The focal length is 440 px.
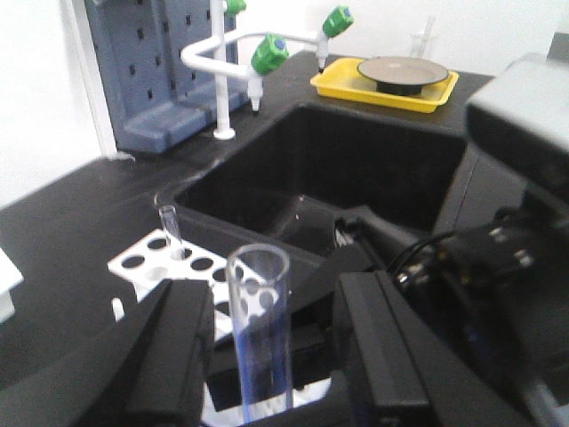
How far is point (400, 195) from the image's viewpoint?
1025mm

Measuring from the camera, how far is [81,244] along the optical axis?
24.12 inches

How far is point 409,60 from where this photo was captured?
3.808 feet

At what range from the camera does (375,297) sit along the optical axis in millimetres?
111

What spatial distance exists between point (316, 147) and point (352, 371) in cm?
100.4

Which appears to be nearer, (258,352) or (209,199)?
(258,352)

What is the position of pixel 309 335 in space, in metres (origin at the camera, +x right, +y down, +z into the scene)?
(0.016, 0.063, 0.196)

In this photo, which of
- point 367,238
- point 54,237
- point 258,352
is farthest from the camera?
point 54,237

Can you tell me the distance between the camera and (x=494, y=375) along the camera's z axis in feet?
0.491

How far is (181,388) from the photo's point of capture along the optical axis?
0.083m

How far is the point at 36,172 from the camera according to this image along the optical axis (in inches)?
28.36

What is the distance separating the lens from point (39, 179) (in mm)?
731

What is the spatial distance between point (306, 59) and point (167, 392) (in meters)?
1.365

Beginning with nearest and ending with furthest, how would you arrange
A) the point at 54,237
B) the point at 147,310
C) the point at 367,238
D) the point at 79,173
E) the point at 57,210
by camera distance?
1. the point at 147,310
2. the point at 367,238
3. the point at 54,237
4. the point at 57,210
5. the point at 79,173

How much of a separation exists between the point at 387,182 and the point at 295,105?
0.285 m

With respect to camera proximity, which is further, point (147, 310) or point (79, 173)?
point (79, 173)

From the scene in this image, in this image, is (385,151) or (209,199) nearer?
(209,199)

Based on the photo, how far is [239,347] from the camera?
14.6cm

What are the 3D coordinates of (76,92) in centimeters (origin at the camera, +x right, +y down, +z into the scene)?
(-33.8, -17.5, 74.4)

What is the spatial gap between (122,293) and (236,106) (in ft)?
1.850

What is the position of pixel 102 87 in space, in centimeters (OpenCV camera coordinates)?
(-30.3, -19.0, 77.1)

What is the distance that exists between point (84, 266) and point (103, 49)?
0.376 metres

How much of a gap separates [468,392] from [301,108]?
3.284 ft
